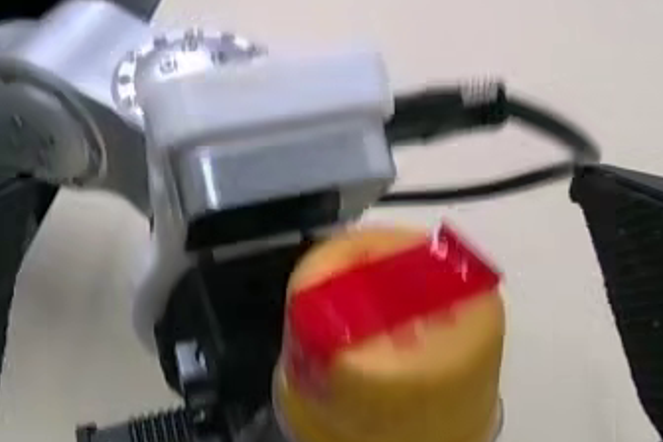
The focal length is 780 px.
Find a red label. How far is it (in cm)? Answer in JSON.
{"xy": [379, 296], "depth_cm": 9.8}
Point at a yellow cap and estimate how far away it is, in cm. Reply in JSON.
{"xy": [401, 411], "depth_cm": 9.2}
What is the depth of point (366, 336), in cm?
9.4
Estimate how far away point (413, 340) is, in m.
0.094
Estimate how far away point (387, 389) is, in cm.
9.1
